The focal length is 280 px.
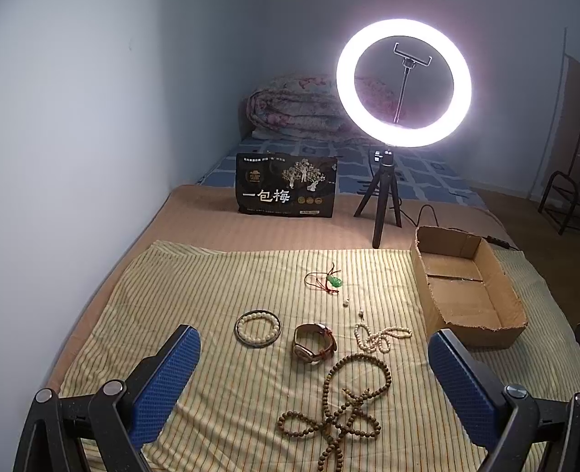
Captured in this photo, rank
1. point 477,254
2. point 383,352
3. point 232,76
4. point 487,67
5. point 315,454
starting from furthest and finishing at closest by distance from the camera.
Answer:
point 487,67 > point 232,76 > point 477,254 > point 383,352 > point 315,454

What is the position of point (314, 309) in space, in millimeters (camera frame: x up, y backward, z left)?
(-117, -440, -38)

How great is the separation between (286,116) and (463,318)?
3.725ft

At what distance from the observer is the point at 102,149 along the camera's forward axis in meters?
0.449

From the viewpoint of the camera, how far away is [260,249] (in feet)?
1.878

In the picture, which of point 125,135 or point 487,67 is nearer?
point 125,135

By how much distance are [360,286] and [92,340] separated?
0.479 meters

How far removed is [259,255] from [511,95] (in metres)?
2.038

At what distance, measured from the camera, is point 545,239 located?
120.7 cm

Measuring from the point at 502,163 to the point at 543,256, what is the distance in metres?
0.875

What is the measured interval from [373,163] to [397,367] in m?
0.889

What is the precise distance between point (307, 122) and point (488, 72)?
1336 mm

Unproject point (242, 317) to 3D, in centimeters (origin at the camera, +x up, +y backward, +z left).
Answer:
(-12.5, -42.2, 7.5)

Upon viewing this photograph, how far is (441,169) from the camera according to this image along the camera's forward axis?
3.569 ft

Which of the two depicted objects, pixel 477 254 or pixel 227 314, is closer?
pixel 227 314

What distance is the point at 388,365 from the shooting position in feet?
1.138

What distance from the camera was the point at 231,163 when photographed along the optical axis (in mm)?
1046

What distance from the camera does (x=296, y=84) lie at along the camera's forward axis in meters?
1.156

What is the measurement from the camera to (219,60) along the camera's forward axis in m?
0.898

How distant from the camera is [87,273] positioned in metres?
0.438

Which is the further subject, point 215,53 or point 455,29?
point 455,29

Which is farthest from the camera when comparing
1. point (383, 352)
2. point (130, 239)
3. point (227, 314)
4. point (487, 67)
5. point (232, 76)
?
point (487, 67)

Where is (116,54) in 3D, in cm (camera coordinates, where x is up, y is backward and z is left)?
(37.5, -40.7, 36.4)
